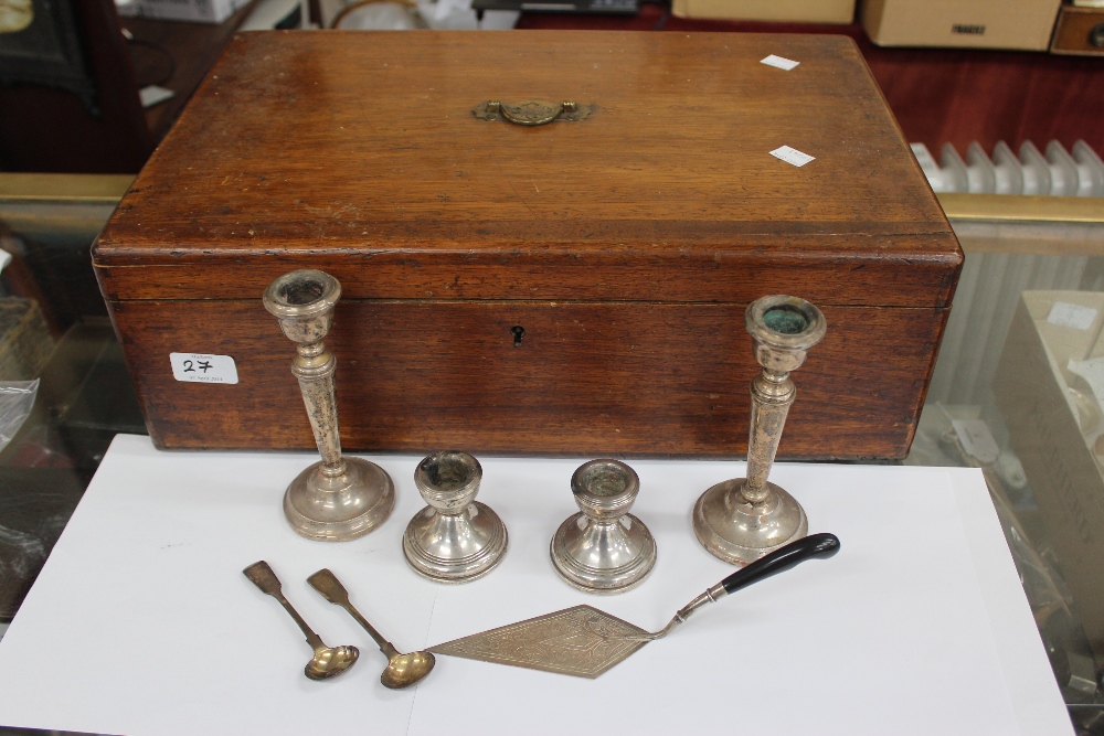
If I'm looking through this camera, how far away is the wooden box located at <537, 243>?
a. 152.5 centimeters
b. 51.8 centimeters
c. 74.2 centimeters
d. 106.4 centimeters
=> c
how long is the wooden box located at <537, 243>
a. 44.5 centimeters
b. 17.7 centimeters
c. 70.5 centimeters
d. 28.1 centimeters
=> a
